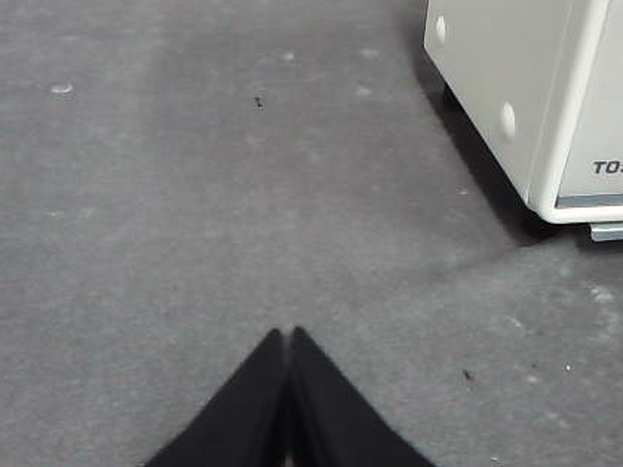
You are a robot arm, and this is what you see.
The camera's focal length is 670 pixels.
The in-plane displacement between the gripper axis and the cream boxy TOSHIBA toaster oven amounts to 11.3 centimeters right and 3.9 centimeters up.
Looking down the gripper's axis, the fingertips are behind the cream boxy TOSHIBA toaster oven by 15.7 centimeters.
